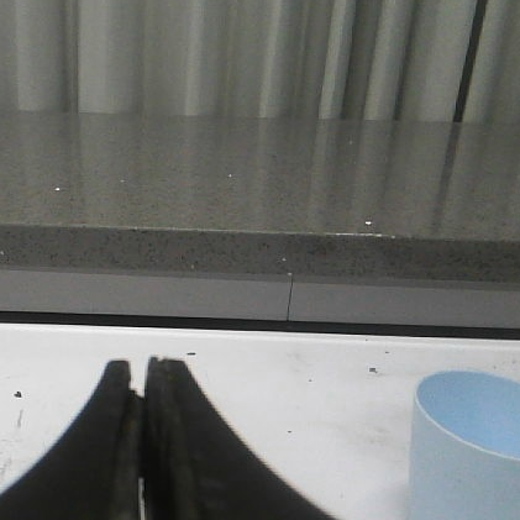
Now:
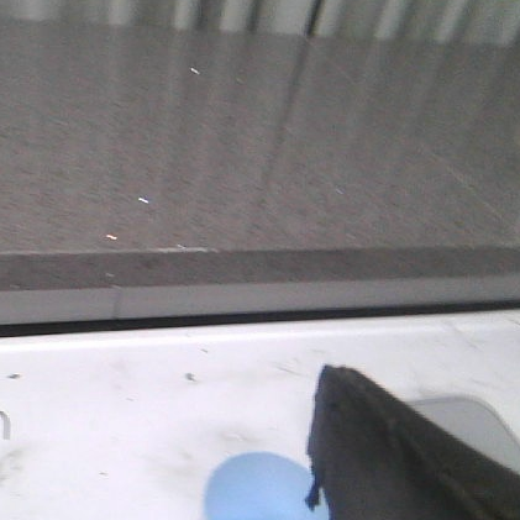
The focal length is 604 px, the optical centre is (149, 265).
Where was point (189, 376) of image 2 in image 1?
[372, 369]
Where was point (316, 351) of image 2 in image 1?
[517, 362]
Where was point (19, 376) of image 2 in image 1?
[196, 354]
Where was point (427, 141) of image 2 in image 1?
out of view
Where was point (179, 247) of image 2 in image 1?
[356, 233]
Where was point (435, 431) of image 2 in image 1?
on the gripper
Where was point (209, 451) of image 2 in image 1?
[404, 426]
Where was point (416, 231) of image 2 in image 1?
out of view
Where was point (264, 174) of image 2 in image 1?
[434, 195]
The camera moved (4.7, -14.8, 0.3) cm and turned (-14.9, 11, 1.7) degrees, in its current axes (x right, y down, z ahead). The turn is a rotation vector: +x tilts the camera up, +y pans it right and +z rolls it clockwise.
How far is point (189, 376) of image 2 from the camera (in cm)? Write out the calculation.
Match in image 1: (372, 369)
Lens distortion: small
Without the rotation = (372, 369) rotated by (14.9, -11, -1.7) degrees = (246, 205)
Disparity in y = 205 − 376 = -171 px
Pixels from centre = 205 − 265 = -60 px
Depth = (focal length × move down − pixels from centre × move ahead) / disparity = (604 × (-14.8) − (-60) × 0.3) / (-171) = (-8939.2 − (-18)) / (-171) = -8921.2 / (-171) = 52.2 cm
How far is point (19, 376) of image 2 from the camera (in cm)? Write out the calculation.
Match in image 1: (196, 354)
Lens distortion: small
Without the rotation = (196, 354) rotated by (14.9, -11, -1.7) degrees = (79, 196)
Disparity in y = 196 − 376 = -180 px
Pixels from centre = 196 − 265 = -69 px
Depth = (focal length × move down − pixels from centre × move ahead) / disparity = (604 × (-14.8) − (-69) × 0.3) / (-180) = (-8939.2 − (-20.7)) / (-180) = -8918.5 / (-180) = 49.5 cm
